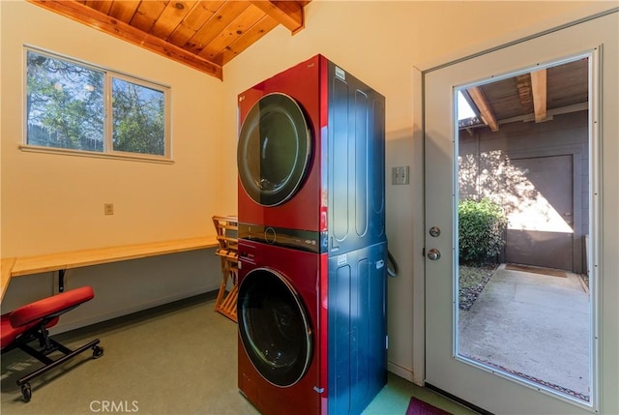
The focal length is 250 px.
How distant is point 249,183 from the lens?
4.89 feet

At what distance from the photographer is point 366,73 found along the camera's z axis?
1.93 m

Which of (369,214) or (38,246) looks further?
(38,246)

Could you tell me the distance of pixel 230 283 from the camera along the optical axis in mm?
3338

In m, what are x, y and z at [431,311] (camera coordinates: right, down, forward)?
(0.80, 0.67, 1.65)

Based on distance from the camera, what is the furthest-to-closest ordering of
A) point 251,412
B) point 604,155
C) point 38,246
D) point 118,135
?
point 118,135 > point 38,246 > point 251,412 > point 604,155

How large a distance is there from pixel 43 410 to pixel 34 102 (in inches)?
97.8

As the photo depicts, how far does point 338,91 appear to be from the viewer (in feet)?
4.07

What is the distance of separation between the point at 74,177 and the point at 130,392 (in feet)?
6.62

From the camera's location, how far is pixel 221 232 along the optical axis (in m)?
2.84

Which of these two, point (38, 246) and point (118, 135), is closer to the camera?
point (38, 246)

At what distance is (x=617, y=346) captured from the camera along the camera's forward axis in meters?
1.12

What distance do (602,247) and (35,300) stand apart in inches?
158

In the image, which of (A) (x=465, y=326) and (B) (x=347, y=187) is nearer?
(B) (x=347, y=187)

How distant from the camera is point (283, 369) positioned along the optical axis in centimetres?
132

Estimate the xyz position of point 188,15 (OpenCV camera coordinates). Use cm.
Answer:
(-121, -191, 252)

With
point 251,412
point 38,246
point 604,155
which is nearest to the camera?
point 604,155

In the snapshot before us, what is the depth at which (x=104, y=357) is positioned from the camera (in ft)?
6.64

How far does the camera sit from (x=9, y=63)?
2139 millimetres

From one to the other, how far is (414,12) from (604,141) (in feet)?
4.28

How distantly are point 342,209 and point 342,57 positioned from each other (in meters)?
1.49

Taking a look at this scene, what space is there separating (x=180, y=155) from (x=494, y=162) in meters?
3.19

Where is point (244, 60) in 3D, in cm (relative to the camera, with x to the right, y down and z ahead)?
(-81, -183, 315)
